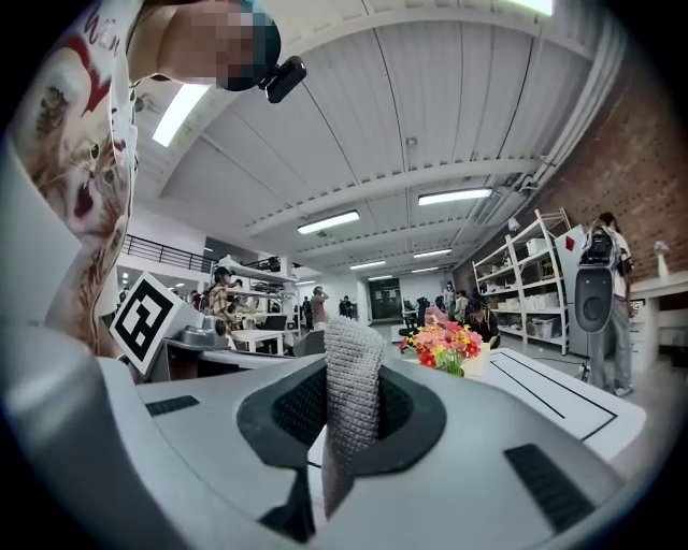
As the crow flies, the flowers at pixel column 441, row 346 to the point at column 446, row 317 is 16.3 ft.
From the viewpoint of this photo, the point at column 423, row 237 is 15.3 ft away.
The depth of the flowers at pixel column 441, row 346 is 0.8 ft.
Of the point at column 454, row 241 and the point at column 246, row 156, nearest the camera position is the point at column 246, row 156.
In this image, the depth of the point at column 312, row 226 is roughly 9.5 ft.
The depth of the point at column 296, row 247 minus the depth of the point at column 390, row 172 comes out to 8.2 ft.
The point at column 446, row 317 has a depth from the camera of 13.8 ft.
